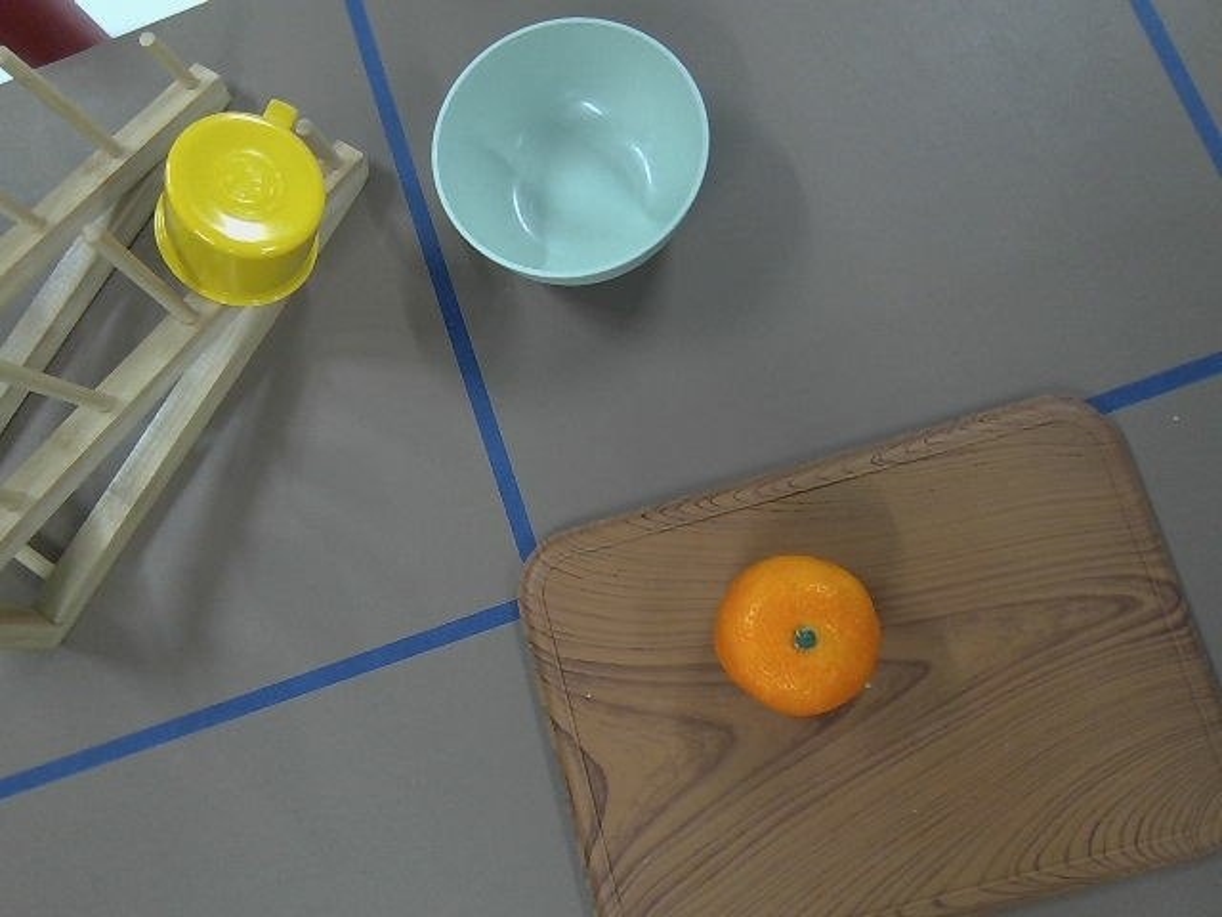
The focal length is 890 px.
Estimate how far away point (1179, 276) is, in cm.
44.4
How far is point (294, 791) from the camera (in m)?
0.441
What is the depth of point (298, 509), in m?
0.468
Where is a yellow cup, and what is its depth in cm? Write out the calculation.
Location: (243, 199)
Edge pixels: (239, 113), (239, 304)
Size in the image = 304 - 113 = 191 px
True size ≈ 8.8 cm
Depth = focal length × true size / size in the image = 890 × 8.8 / 191 = 41.0 cm
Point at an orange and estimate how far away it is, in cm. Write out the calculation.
Location: (799, 631)
Edge pixels: (726, 597), (871, 670)
Size in the image = √((871 - 726)² + (670 - 597)²) = 162 px
True size ≈ 6.7 cm
Depth = focal length × true size / size in the image = 890 × 6.7 / 162 = 36.8 cm
